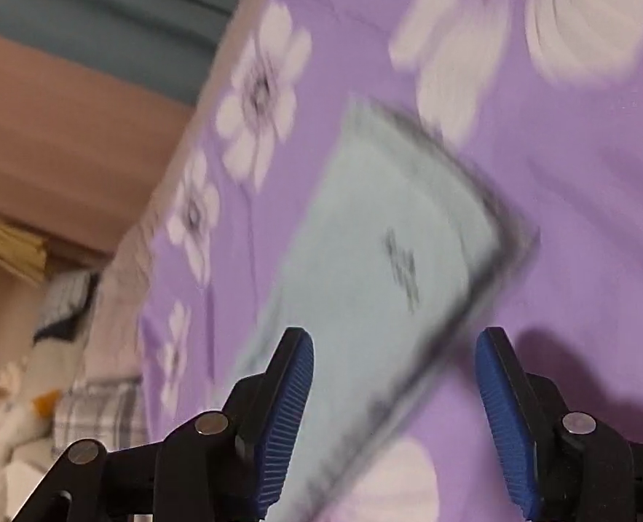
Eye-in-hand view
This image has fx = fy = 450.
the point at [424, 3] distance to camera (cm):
26
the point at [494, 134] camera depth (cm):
16
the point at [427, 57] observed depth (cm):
23
